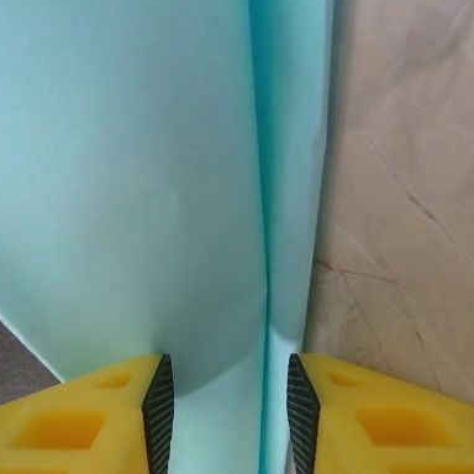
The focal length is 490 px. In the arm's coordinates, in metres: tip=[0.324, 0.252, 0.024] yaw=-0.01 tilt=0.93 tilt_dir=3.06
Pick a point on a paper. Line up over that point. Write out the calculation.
Paper: pixel (89, 108)
Spot straight below the gripper: (262, 360)
Gap right in the picture ≈ -0.022 m
Gap up in the picture ≈ 0.051 m
Picture right, in the arm's axes = (cos(yaw), sin(yaw)) = (cos(-0.01), sin(-0.01)) = (1.000, -0.010)
Picture up, in the arm's axes = (-sin(yaw), cos(yaw)) = (0.010, 1.000)
Move = gap right · picture right + gap up · picture up = -0.022 · (1.000, -0.010) + 0.051 · (0.010, 1.000) = (-0.021, 0.051) m
Target = tip + move = (0.324, 0.252) + (-0.021, 0.051) = (0.303, 0.303) m
Distance to move = √((-0.021)² + 0.051²) = 0.055 m
Already lined up (within 0.02 m)? 0.055 ≥ 0.02, so no
